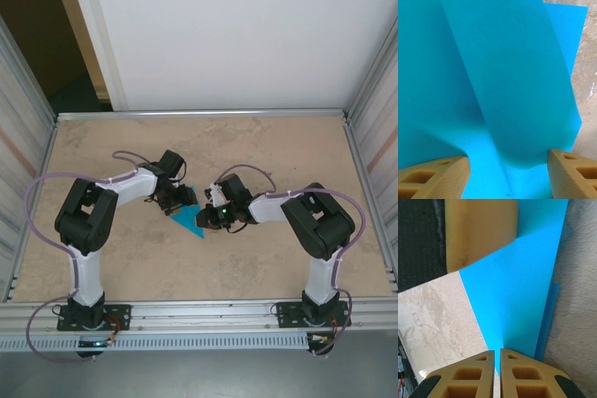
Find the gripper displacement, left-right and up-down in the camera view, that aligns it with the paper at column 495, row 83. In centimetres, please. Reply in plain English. Needs 0 cm left and 4 cm up to point at the paper at column 495, row 83.
